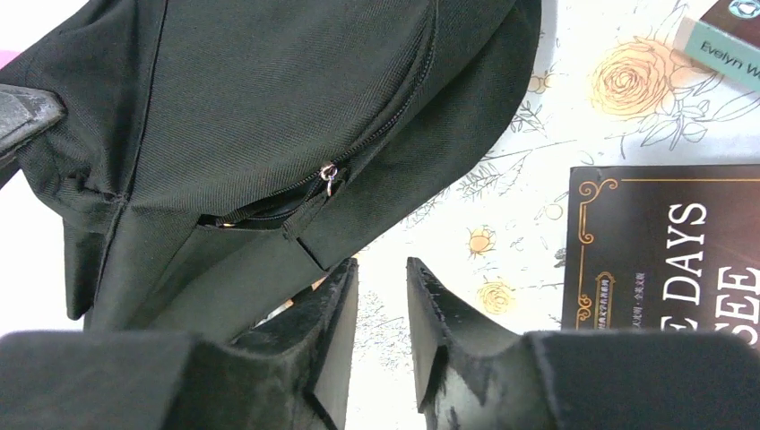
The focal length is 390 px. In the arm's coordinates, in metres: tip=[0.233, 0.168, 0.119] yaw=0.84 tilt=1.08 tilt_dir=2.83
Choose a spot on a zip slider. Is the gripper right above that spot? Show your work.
Zip slider: at (328, 172)
Going straight down, the gripper lands at: (495, 257)
Offset right in the image ≈ -0.028 m
Offset up in the image ≈ 0.040 m
Image right, in the arm's axes = (cos(yaw), sin(yaw)) = (cos(0.84), sin(0.84)) = (0.667, 0.745)
Image up, in the arm's axes = (-sin(yaw), cos(yaw)) = (-0.745, 0.667)
Move = offset right × image right + offset up × image up = -0.028 × (0.667, 0.745) + 0.040 × (-0.745, 0.667) = (-0.048, 0.006) m
Goal = tip + move = (0.233, 0.168) + (-0.048, 0.006) = (0.185, 0.174) m
Length of the move = √((-0.048)² + 0.006²) = 0.048 m
Lined up (within 0.02 m)? 0.048 ≥ 0.02, so no
